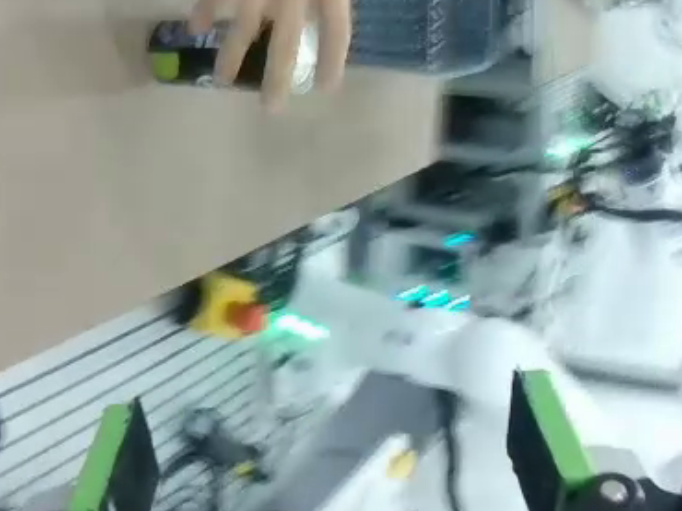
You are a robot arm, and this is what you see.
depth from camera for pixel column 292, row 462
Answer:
116.1 centimeters
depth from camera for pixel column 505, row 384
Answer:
80.2 centimeters
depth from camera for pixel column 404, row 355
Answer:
91.5 centimeters
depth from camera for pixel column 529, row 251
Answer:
293.6 centimeters
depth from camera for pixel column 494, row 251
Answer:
303.0 centimeters
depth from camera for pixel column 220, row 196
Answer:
63.6 centimeters
